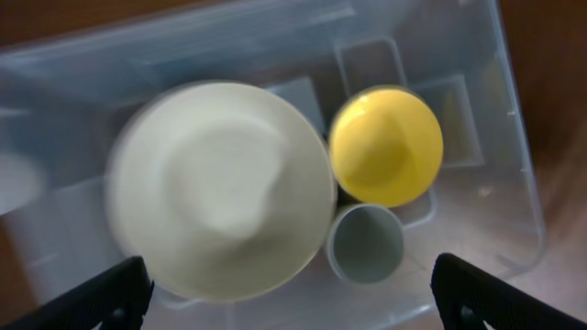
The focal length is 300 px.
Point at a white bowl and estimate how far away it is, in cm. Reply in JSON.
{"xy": [221, 192], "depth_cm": 32.0}
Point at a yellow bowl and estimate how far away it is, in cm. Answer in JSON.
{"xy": [386, 136], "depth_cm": 33.9}
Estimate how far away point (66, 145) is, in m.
0.255
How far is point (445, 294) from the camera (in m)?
0.089
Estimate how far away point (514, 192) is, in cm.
26.4
